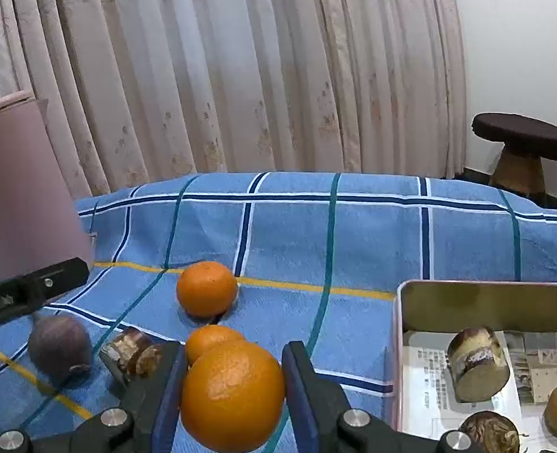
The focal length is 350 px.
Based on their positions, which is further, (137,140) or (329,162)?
(329,162)

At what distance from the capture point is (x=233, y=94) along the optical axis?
1113mm

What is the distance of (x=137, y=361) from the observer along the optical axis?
18.2 centimetres

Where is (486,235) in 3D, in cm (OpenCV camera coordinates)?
(16.3, 0.3, 23.6)

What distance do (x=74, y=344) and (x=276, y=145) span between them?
1.132 m

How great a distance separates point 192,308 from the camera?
25.1 cm

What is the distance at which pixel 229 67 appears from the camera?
1.073 meters

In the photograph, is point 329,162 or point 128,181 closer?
point 128,181

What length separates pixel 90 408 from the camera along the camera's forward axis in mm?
180

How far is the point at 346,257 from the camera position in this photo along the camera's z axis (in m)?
0.273

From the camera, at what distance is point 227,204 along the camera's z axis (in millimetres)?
325

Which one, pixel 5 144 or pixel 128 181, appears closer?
pixel 5 144

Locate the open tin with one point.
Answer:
(511, 293)

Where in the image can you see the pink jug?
(0, 194)

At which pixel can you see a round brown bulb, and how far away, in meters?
(490, 441), 0.118 meters

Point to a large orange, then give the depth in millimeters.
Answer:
(233, 404), 95 millimeters

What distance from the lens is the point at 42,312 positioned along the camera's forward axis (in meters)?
0.282

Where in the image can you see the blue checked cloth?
(341,233)

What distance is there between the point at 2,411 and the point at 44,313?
4.99 inches

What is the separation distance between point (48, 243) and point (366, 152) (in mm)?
1437

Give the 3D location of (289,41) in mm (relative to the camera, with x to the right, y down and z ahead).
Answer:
(59, -683, 1159)

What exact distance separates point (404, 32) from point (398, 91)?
0.370 metres
